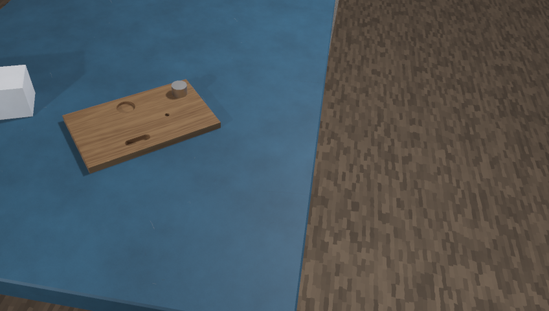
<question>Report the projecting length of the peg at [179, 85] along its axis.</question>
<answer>about 0.013 m</answer>
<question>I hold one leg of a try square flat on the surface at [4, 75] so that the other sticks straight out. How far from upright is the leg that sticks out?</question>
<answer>about 0°</answer>
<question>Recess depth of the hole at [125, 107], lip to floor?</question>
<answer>about 0.004 m</answer>
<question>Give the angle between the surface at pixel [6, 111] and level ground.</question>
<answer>about 90°</answer>
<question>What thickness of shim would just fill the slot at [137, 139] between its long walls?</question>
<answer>about 0.009 m</answer>
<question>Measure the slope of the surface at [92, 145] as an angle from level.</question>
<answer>about 0°</answer>
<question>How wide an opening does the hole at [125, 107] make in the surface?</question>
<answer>about 0.022 m</answer>
